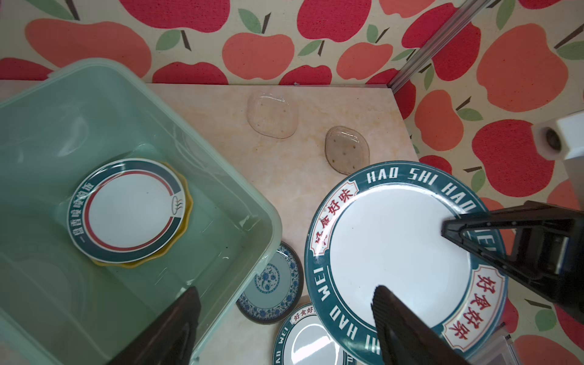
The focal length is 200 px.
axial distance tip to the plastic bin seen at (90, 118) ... 0.273 m
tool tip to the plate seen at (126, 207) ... 0.421 m
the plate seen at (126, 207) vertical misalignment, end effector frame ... down 0.130 m
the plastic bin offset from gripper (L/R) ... left 0.310 m
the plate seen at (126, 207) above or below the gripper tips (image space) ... above
